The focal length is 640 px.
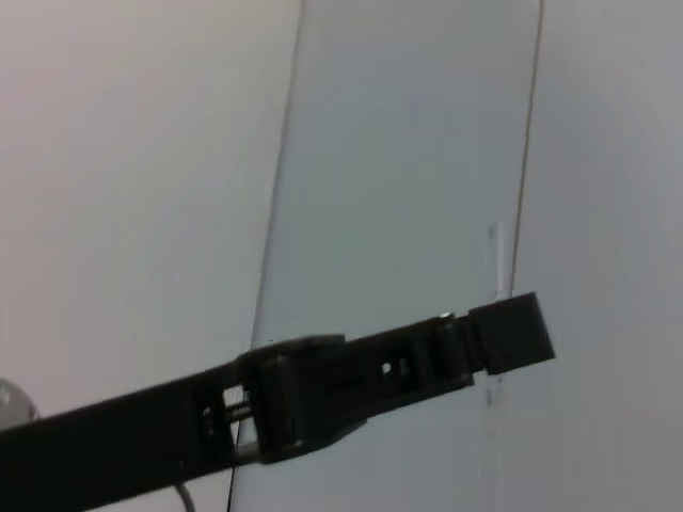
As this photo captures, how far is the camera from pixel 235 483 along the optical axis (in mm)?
763

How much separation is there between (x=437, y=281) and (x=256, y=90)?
35.0cm

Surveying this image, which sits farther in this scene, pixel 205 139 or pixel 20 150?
pixel 205 139

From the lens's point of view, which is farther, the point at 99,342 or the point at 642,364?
the point at 99,342

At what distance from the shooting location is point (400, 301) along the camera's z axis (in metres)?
0.587

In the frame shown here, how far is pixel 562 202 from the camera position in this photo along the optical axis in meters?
0.479

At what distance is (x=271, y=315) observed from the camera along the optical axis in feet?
2.451

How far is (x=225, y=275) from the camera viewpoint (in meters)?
0.755

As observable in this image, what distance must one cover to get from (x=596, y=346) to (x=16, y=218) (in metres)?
0.532

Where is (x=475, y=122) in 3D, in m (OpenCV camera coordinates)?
(0.108, -0.116, 0.555)

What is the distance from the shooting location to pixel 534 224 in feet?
1.621

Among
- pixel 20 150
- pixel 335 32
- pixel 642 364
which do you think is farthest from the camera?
pixel 335 32

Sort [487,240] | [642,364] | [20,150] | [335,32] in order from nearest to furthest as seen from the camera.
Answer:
[642,364] → [487,240] → [20,150] → [335,32]

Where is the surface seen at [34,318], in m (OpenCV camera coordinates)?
(-0.309, 0.060, 0.643)

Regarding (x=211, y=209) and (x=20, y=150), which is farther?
(x=211, y=209)

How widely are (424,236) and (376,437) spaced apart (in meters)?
0.188

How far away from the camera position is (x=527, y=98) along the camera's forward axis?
1.704ft

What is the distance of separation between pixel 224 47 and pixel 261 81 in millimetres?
56

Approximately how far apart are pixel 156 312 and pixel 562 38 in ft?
1.598

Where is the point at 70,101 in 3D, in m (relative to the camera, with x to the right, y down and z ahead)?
(-0.278, -0.156, 0.654)

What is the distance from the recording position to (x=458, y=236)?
547 millimetres

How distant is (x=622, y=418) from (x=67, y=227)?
534mm

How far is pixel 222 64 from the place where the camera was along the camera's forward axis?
738 millimetres
